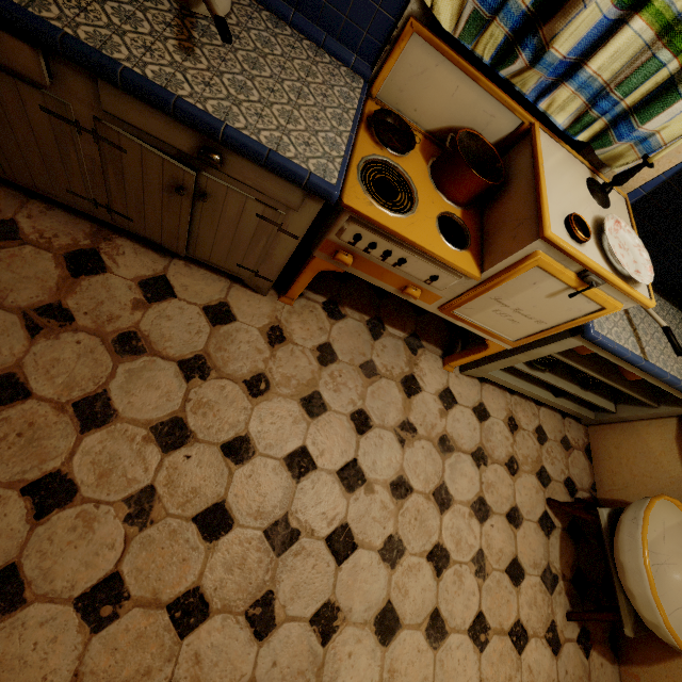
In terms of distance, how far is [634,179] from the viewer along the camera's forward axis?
153 cm

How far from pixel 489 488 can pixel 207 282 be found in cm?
193

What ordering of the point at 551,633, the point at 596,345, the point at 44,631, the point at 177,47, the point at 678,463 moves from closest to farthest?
the point at 177,47, the point at 44,631, the point at 596,345, the point at 551,633, the point at 678,463

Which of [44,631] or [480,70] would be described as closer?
[44,631]

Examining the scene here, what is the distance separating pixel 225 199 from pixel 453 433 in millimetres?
1701

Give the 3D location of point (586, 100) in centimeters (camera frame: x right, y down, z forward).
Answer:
(89, -87, 124)

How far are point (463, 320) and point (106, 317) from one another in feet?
5.06

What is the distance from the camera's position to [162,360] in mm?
1426

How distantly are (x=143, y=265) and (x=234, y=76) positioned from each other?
0.88m

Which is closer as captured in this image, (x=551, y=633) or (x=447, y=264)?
(x=447, y=264)

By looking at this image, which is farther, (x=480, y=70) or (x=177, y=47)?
(x=480, y=70)

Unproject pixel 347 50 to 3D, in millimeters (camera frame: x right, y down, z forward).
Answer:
(26, -1079, 1267)

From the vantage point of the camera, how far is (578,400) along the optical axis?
2.46 meters

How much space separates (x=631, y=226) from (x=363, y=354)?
133 centimetres

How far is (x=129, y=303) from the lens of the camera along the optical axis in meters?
1.44

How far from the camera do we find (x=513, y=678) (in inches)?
66.4

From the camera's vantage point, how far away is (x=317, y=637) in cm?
136

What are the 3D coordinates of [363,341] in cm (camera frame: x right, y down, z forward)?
(13, 0, 193)

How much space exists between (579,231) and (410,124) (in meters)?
0.79

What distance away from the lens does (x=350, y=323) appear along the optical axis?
1927mm

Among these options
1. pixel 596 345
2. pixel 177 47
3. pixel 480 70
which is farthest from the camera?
pixel 596 345

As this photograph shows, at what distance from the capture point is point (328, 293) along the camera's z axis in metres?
1.93

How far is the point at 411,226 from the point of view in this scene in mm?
1229
